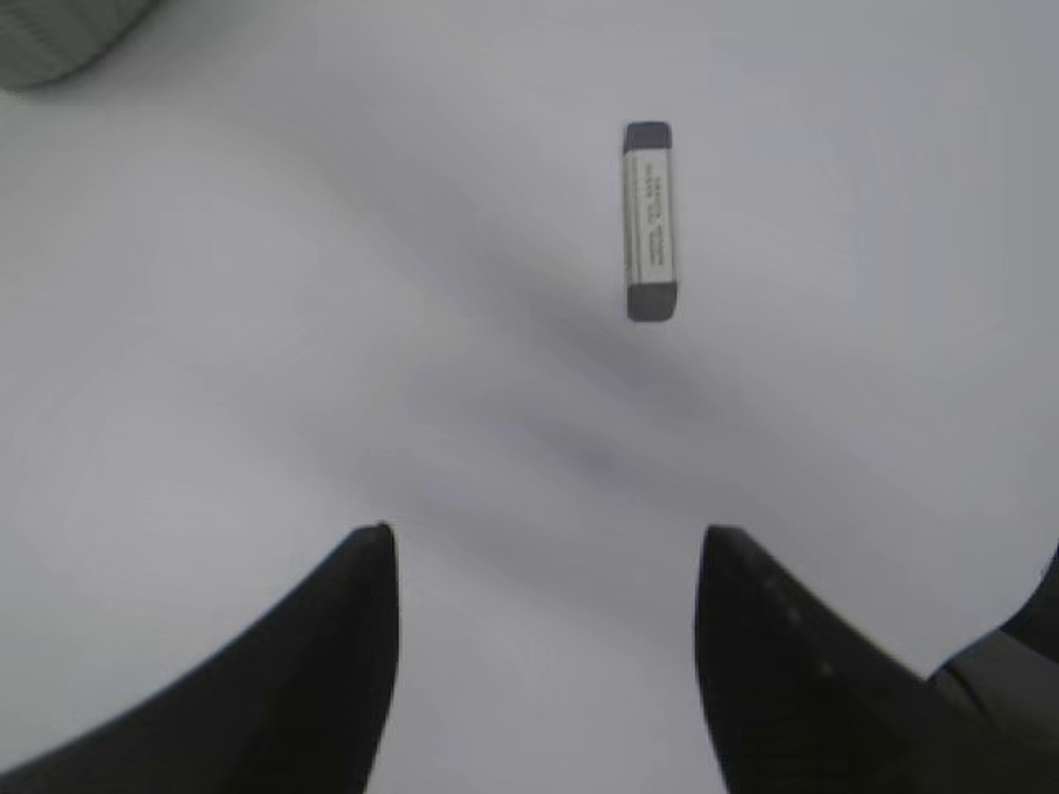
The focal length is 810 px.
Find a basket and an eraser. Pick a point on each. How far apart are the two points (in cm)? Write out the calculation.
Basket: pixel (67, 25), depth ≈ 22.8 cm
Eraser: pixel (649, 220), depth ≈ 27.2 cm
Gap across the image ≈ 17.5 cm
Depth gap = 27.2 − 22.8 = 4.4 cm
Total distance = √(gap across the image² + depth gap²) = √(17.5² + 4.4²) = 18.0 cm
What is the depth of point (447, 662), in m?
0.26
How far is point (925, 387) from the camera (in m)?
0.28
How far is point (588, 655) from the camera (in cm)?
26.4
